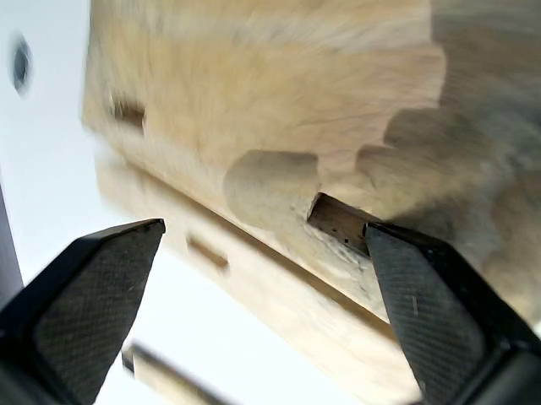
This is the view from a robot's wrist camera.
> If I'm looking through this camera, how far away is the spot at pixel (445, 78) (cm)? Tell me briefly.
The distance from the camera to the spot at pixel (445, 78) is 7 cm.
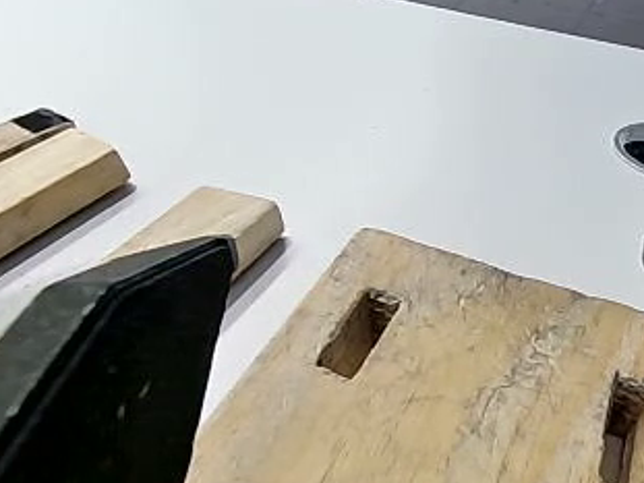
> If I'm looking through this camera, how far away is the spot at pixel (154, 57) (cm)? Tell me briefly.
The distance from the camera to the spot at pixel (154, 57) is 43 cm.
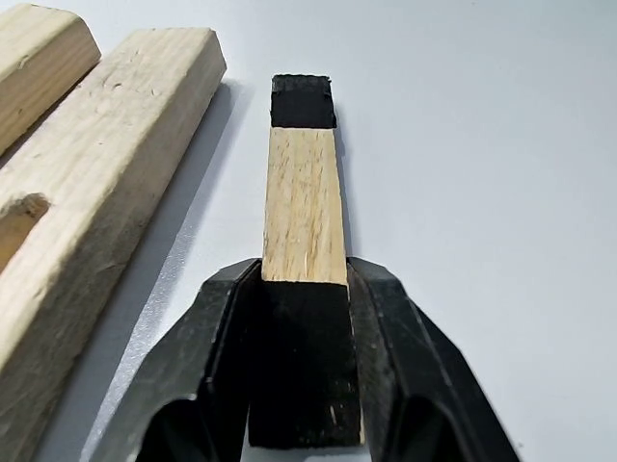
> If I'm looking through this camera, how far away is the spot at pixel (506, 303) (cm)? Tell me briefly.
The distance from the camera to the spot at pixel (506, 303) is 11 cm.
